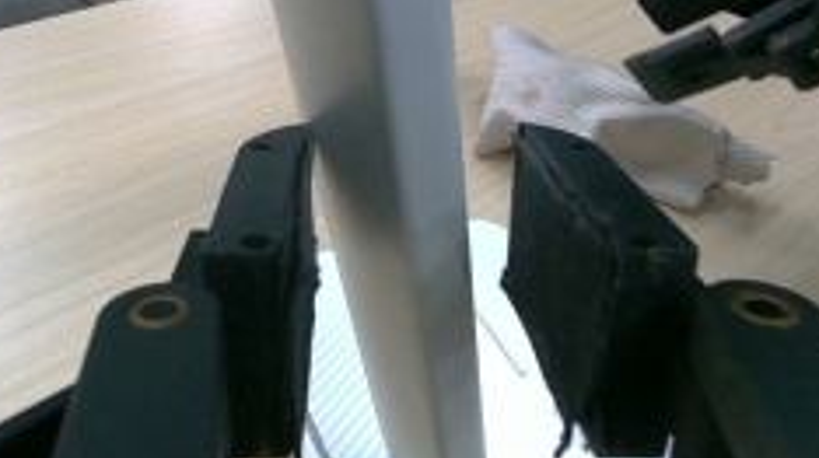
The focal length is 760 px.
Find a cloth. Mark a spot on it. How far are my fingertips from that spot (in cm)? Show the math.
Where the fingertips would meet: pixel (417, 184), depth ≈ 11.4 cm
Cloth: pixel (579, 96), depth ≈ 36.5 cm
Forward = object depth - fingertip depth = 36.5 - 11.4 = 25.1 cm
Right of the fingertips ≈ 9.9 cm
Down from the fingertips ≈ -2.6 cm
Total distance = sqrt(forward^2 + right^2 + down^2) = sqrt(25.1^2 + 9.9^2 + (-2.6)^2) = 27.1 cm
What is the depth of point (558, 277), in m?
0.087
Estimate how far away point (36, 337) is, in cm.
28.0
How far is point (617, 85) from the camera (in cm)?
36.6
